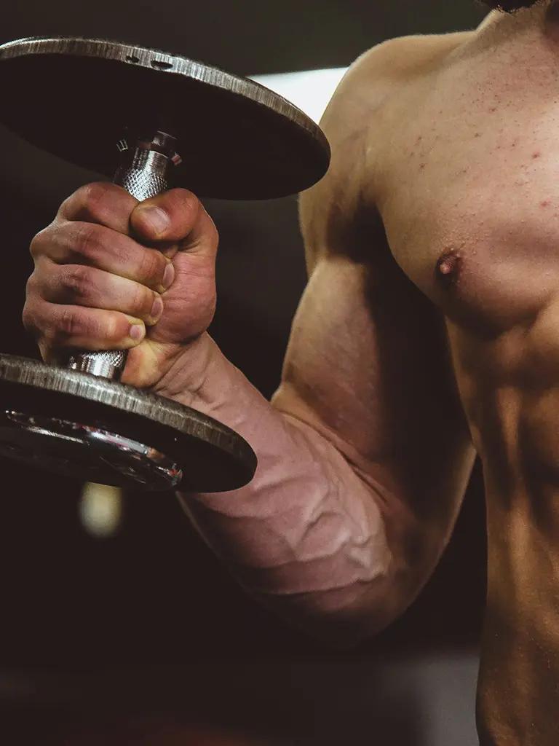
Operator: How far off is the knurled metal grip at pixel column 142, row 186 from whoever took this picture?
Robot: 61.4cm
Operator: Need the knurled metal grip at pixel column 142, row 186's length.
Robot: 12.5cm
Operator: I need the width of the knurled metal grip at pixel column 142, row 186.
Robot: 2.8cm
